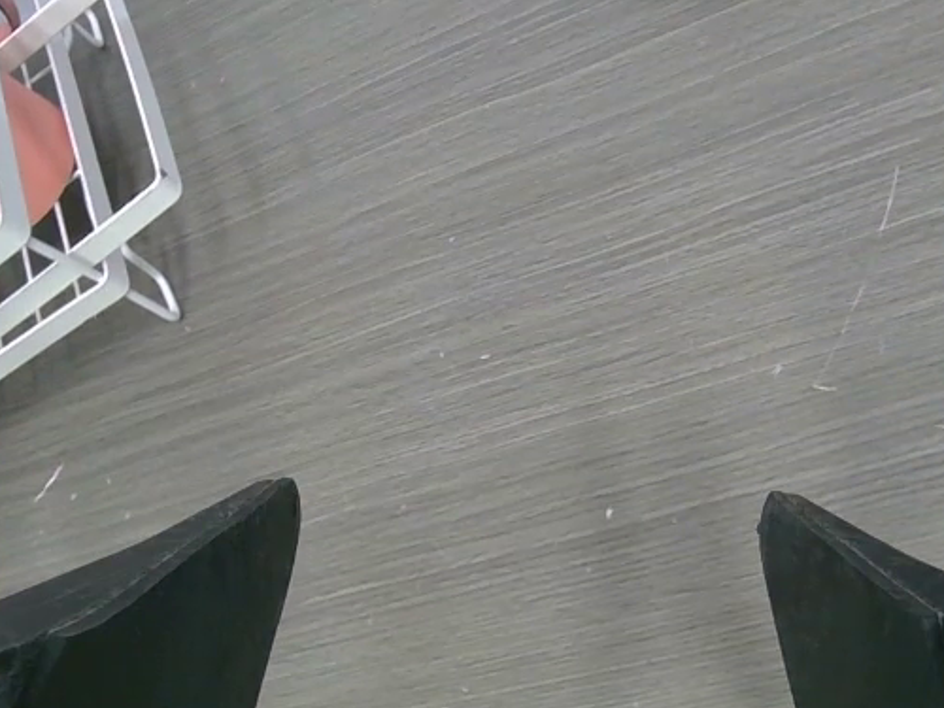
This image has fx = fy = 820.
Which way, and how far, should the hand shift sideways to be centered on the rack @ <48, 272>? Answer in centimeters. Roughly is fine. Left 22 centimeters
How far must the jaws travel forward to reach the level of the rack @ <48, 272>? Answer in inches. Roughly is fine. 8 inches
